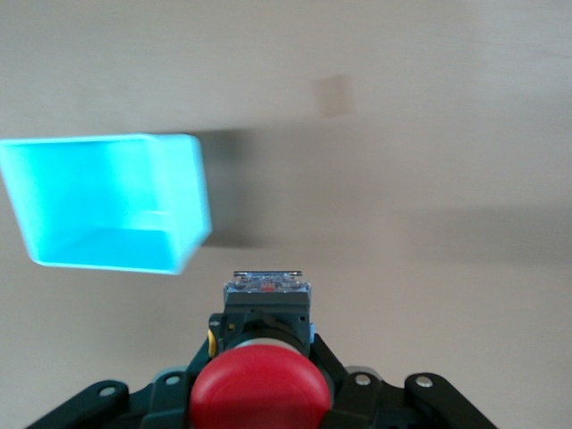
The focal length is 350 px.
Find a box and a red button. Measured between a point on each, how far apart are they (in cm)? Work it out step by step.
Box: pixel (108, 201), depth ≈ 35.4 cm
Red button: pixel (260, 389), depth ≈ 9.0 cm
Gap across the image ≈ 18.8 cm
Depth gap = 35.4 - 9.0 = 26.4 cm
Total distance = √(gap across the image² + depth gap²) = √(18.8² + 26.4²) = 32.4 cm
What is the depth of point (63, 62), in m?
0.32
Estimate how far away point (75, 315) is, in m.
0.42
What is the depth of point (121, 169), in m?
0.34
